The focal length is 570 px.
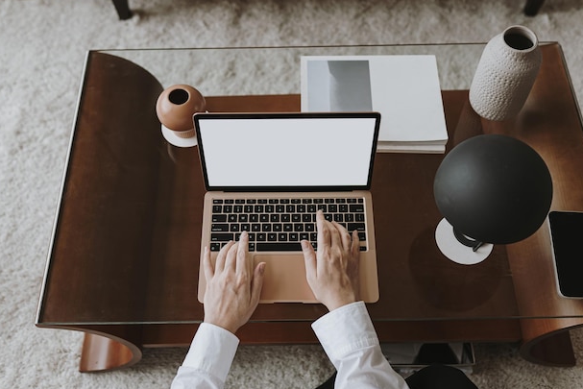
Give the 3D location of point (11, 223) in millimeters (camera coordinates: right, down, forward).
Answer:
(-758, 78, 1546)

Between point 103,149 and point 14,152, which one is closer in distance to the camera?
point 103,149

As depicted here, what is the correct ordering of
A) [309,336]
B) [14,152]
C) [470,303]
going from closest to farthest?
[470,303] → [309,336] → [14,152]

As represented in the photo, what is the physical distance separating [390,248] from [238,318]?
0.31 meters

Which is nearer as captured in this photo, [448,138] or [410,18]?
[448,138]

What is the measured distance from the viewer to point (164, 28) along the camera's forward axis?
1824 millimetres

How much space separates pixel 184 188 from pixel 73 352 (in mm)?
586

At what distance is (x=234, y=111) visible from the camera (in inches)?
49.0

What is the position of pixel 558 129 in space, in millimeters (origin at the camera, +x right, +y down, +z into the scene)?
(533, -130, 1144)

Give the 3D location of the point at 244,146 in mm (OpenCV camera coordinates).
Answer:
(-83, -84, 1005)

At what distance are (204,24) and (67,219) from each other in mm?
983

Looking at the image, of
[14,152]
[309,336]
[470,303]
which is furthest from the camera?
[14,152]

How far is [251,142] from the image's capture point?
1.00 meters

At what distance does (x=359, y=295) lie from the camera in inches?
38.6

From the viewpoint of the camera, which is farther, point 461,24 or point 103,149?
point 461,24

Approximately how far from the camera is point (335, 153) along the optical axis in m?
1.01

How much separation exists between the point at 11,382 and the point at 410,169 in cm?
107

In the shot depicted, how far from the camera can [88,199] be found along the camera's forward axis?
3.57ft

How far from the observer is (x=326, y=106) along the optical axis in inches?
46.0

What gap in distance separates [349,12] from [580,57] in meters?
0.73

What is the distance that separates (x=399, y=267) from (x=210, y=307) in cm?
35

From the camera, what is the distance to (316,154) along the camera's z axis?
3.32 ft

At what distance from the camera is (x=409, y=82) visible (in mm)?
1198
